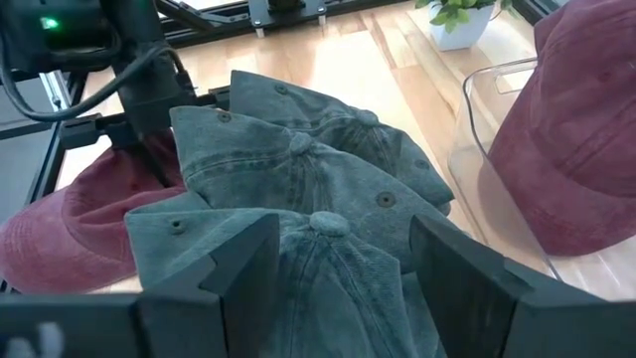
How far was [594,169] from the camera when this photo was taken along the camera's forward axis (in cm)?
24.8

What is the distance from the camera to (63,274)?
32.2cm

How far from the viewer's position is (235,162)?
194 millimetres

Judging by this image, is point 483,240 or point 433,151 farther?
point 433,151

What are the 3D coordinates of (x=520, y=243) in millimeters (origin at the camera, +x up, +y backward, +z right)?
(-62, -314, 197)

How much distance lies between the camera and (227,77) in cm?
49.5

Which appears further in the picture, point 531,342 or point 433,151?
point 433,151

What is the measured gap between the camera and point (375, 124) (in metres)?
0.228

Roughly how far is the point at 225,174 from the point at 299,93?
9.1 centimetres

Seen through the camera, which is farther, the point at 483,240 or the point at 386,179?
the point at 483,240

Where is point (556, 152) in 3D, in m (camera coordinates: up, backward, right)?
(0.022, -0.263, 0.196)

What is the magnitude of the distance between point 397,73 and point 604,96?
0.886 ft

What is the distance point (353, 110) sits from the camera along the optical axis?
235 mm

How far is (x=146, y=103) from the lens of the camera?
280 millimetres

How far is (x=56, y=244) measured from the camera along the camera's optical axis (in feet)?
1.052

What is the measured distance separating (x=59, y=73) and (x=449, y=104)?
58.4cm

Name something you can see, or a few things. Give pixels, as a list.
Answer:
- top green cap [328,260]

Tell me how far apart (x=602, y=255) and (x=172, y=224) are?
0.371m
